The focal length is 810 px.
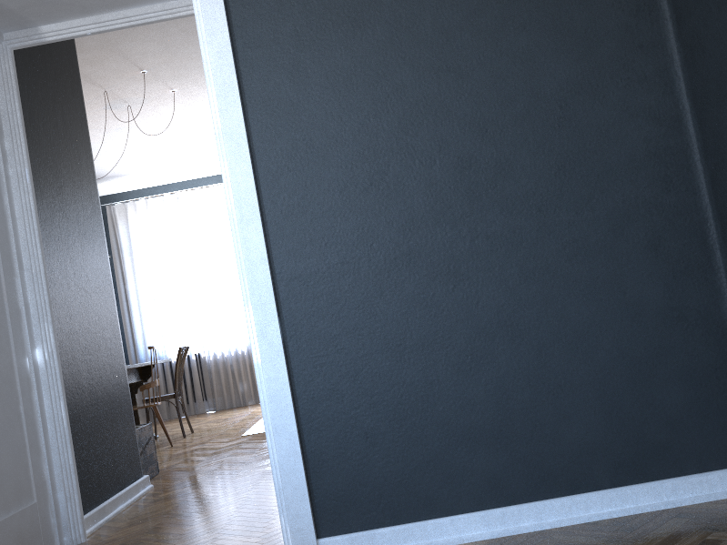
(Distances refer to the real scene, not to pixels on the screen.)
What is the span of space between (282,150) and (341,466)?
99 cm

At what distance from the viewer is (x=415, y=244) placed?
98.2 inches

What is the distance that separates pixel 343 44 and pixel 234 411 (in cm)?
728

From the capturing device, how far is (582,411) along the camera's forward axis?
8.06ft

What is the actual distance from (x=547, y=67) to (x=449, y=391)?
1.05m

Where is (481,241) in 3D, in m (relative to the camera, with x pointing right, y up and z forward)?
(0.36, 0.10, 2.49)

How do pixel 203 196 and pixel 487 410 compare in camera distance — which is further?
pixel 203 196

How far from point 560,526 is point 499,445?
0.96 feet

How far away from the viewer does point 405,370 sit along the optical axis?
2469mm

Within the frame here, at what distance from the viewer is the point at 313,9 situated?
2.55 m

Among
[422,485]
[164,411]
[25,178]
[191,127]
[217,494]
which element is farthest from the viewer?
[164,411]

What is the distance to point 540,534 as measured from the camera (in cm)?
237

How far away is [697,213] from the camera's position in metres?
2.50

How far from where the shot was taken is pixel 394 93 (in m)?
2.53

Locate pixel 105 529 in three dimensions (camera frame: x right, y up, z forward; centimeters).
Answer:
(-116, -115, 358)

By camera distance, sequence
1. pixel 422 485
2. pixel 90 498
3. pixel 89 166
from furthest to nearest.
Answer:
pixel 89 166 > pixel 90 498 > pixel 422 485

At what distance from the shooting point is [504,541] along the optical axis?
236cm

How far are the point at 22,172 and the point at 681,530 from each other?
9.48 ft

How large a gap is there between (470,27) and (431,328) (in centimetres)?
95

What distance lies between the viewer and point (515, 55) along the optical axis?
253 centimetres

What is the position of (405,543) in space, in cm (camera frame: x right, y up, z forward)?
(12, -81, 242)

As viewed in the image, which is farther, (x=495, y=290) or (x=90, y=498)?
(x=90, y=498)

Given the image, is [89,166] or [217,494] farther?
[89,166]
